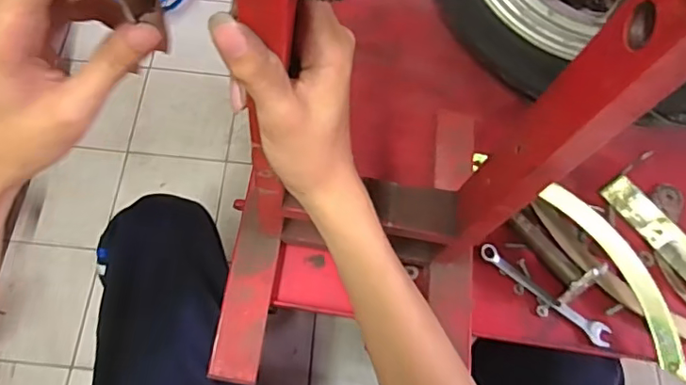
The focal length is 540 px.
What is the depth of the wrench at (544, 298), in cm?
50.7
